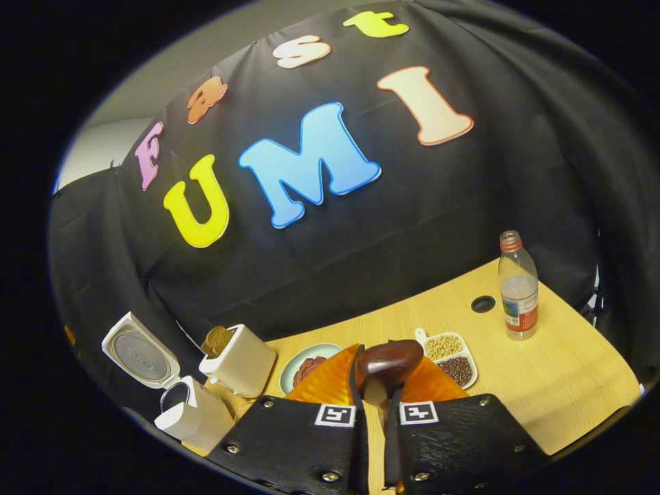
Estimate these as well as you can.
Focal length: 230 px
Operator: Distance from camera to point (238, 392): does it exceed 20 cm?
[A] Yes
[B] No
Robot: A
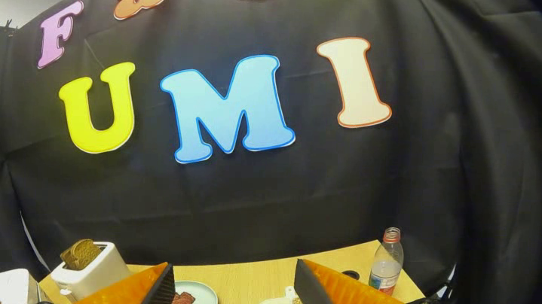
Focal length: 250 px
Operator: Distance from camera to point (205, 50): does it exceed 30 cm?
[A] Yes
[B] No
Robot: A
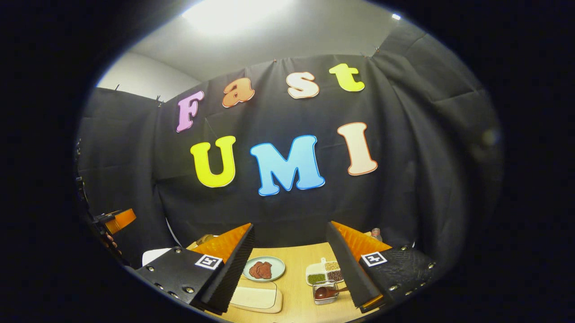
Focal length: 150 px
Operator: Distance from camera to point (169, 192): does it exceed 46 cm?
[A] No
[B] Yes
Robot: B
